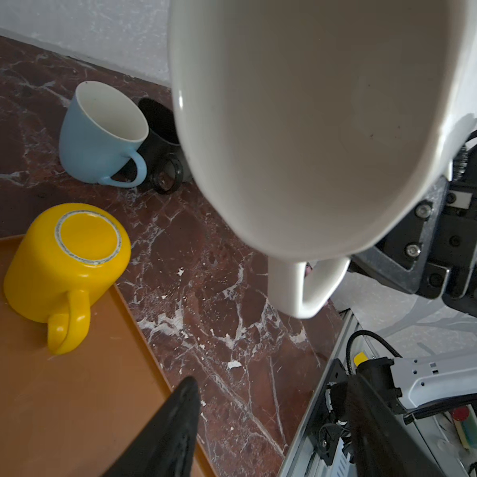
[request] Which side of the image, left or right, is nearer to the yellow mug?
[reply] Left
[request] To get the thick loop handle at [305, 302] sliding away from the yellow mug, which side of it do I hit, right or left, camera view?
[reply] Left
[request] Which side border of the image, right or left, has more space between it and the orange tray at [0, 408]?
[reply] Right
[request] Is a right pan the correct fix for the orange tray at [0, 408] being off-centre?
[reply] No
